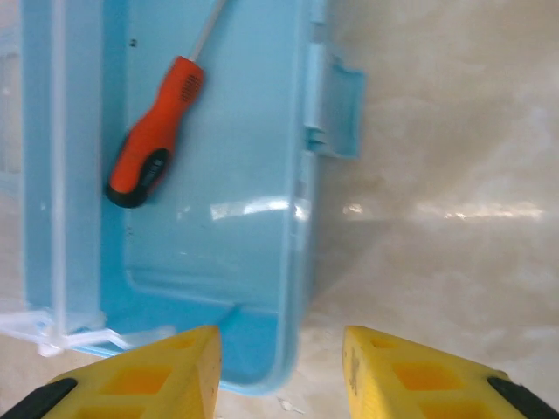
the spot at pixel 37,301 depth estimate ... 18.4 centimetres
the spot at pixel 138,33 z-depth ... 23.0 centimetres
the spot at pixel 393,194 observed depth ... 19.4 centimetres
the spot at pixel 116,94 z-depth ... 22.8 centimetres
